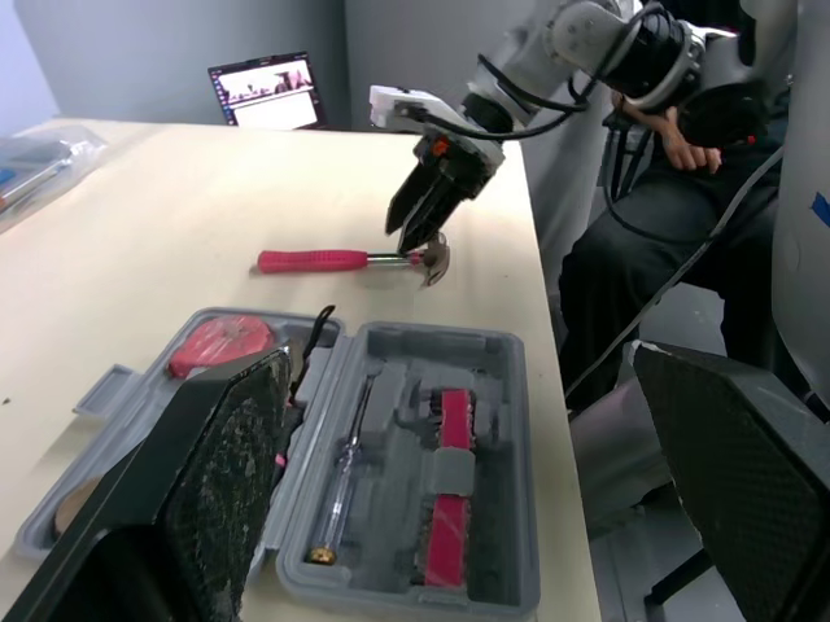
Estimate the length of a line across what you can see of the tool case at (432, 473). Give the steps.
Actual size ≈ 13.2 cm
Edge pixels: (289, 461), (532, 482)
Size in pixels = √((532 - 289)² + (482 - 461)²) = 244 px
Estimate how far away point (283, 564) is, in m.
0.237
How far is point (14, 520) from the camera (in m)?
0.260
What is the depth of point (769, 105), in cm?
34.3
